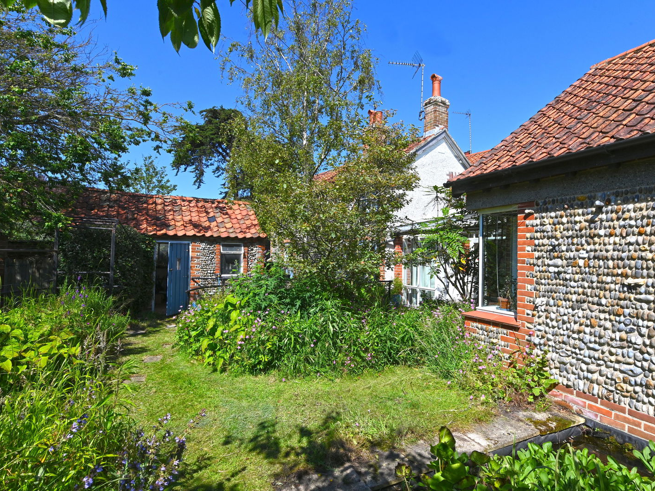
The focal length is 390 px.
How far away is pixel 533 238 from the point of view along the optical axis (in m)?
5.37

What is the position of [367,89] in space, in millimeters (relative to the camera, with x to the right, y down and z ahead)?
(1382, -5402, 13441)

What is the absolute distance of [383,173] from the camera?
907 centimetres

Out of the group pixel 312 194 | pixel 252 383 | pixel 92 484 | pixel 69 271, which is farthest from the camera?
pixel 69 271

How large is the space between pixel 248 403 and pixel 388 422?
1841mm

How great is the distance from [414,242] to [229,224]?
6909mm

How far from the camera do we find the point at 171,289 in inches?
514

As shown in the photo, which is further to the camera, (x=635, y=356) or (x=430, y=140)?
(x=430, y=140)

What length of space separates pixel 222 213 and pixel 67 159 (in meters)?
6.30

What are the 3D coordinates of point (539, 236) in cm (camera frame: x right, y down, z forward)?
(293, -13, 528)

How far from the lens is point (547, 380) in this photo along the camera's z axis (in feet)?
16.3

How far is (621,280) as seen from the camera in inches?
171

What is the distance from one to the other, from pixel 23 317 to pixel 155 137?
683cm

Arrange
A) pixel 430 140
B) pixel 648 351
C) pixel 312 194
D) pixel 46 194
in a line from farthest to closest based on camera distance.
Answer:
1. pixel 430 140
2. pixel 46 194
3. pixel 312 194
4. pixel 648 351

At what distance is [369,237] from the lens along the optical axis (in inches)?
293

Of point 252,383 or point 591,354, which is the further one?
point 252,383

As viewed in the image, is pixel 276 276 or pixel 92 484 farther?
pixel 276 276

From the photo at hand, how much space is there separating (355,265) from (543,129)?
3.72m

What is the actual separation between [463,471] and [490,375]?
3.51m

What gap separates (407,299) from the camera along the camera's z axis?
1211 centimetres

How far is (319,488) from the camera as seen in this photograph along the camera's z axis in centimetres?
325

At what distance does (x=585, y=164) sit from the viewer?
468cm

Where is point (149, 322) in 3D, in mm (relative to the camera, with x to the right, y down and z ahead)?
(-5011, 2166, 11199)
